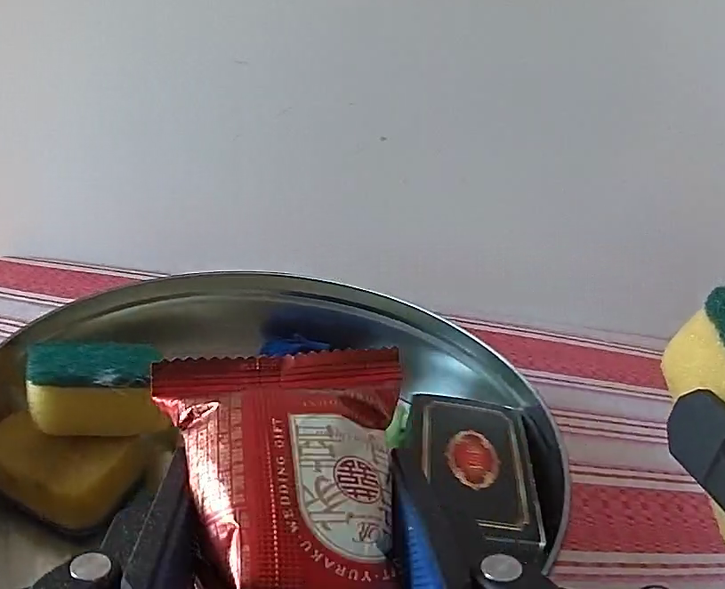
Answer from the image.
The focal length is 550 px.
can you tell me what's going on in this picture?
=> a gripper is at a shiny red wedding gift packet over a round metal tray holding sponges, a dark box and some blue items, on a red and white striped cloth by a pale wall.
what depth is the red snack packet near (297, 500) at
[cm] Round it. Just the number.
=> 9
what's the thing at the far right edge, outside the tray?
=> it looks like a yellow sponge with a green scouring side, partly cut off by the frame.
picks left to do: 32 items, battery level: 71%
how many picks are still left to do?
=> there are 32 items left to pick.
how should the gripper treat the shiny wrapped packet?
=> hold it gently by the sides so the wrapper doesn't tear and whatever's inside doesn't get crushed.
